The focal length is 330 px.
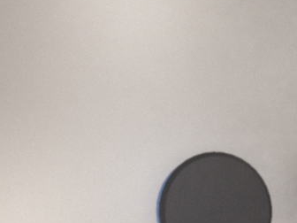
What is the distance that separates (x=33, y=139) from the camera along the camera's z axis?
267 millimetres

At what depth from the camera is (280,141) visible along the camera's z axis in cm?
27.6

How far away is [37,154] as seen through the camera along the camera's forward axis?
26.4 centimetres

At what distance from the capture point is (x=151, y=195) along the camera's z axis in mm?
259

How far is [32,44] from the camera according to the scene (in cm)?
28.8
